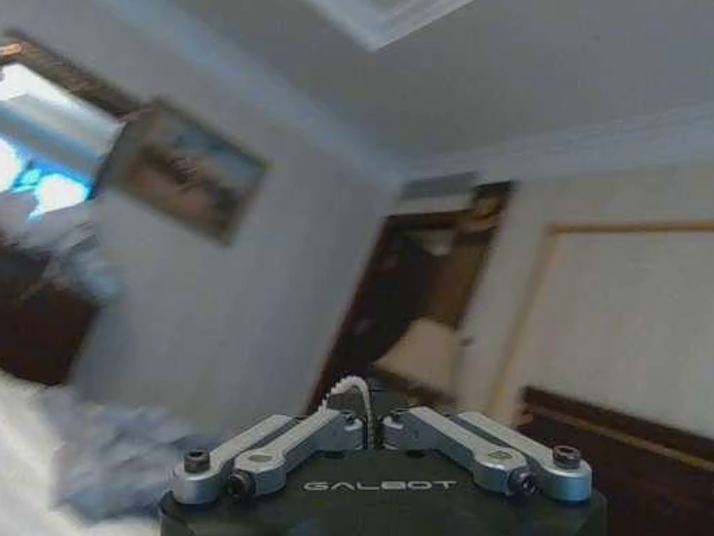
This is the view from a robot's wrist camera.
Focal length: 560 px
- Judging from the image, how far is the surface at column 486, row 264 from the surface at column 652, row 299?
a) 0.96 m
b) 1.49 m
- a
- From the viewpoint of this shot, is the surface at column 652, row 299 under 1.6 m away?
a) No
b) Yes
- a
- Which is the more distant of the surface at column 571, row 86 and the surface at column 110, row 336?
a) the surface at column 571, row 86
b) the surface at column 110, row 336
- b
- The surface at column 0, row 345 and the surface at column 486, row 264: which one is nearer to the camera?
a) the surface at column 0, row 345
b) the surface at column 486, row 264
- a
- Would you say the surface at column 340, row 25 lies more than 1.2 m from where the camera is?
a) No
b) Yes
- b
- Work out how far the surface at column 171, row 285 is from the camera's viewpoint.
a) 3.34 m
b) 1.96 m
- a
- Next, the distance between the surface at column 571, row 86 and the surface at column 0, row 345.
a) 1.46 m
b) 2.87 m
- b
